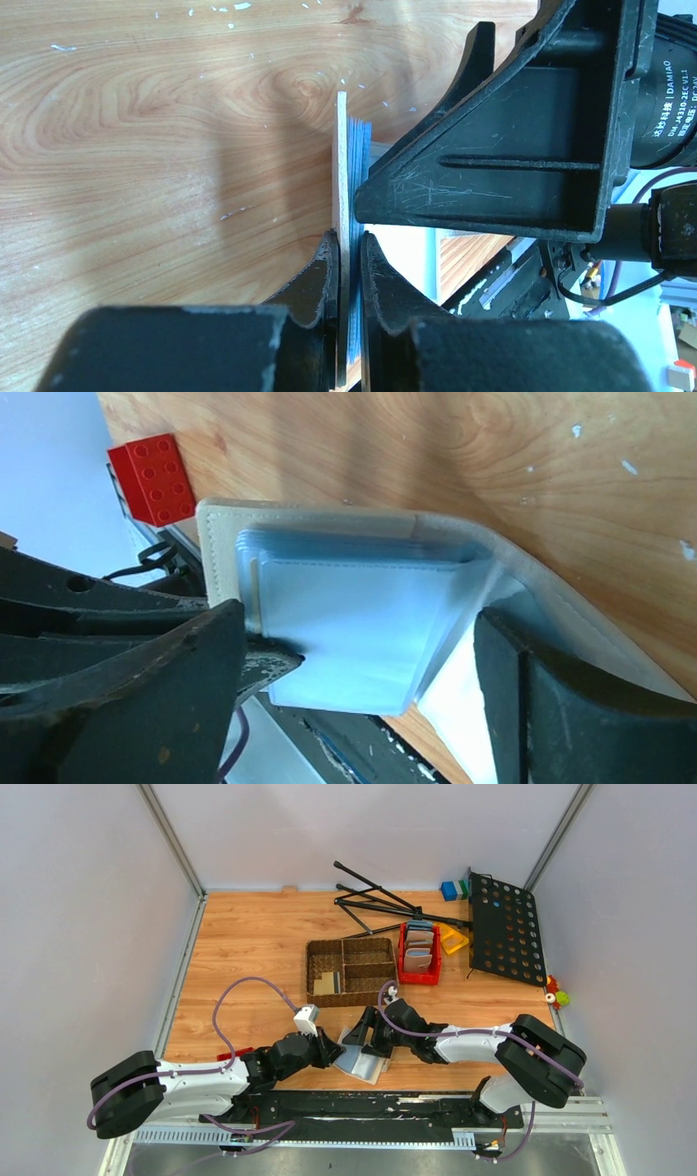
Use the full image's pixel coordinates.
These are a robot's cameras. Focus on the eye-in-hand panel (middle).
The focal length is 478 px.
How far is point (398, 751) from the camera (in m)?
0.245
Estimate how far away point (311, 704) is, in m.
0.182
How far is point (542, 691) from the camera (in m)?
0.087
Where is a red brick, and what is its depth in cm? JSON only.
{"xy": [150, 479], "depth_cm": 34.2}
